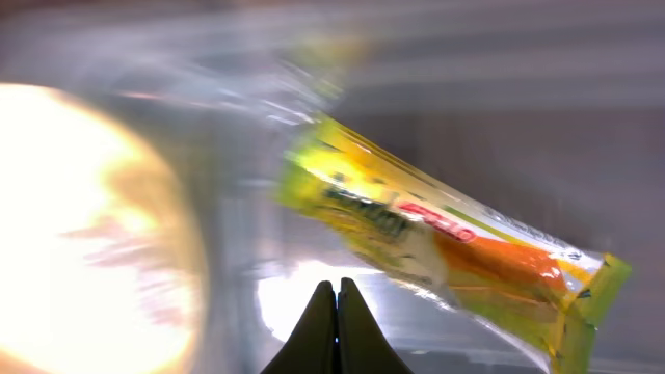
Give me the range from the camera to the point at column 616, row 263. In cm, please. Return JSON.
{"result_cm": 14.2}
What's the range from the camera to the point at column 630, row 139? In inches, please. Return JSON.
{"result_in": 5.4}
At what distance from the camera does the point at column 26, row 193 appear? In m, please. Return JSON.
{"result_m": 0.195}
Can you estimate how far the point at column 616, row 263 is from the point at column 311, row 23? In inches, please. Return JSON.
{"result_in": 6.8}
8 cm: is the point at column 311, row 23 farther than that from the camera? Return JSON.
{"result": true}
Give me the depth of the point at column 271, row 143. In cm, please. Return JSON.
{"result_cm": 16.5}
